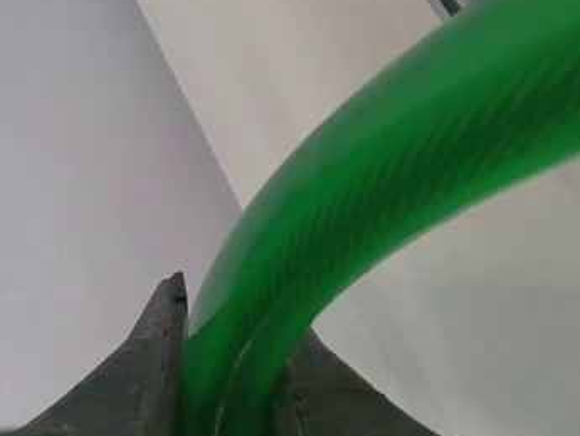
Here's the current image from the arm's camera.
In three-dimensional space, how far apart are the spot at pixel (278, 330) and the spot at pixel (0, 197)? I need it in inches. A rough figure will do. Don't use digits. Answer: Thirty-one inches
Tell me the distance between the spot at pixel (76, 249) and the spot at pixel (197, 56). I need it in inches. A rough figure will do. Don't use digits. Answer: Eleven inches
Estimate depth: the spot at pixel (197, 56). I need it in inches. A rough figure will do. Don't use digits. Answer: Twenty-seven inches
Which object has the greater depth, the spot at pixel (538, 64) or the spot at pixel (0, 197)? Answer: The spot at pixel (0, 197)
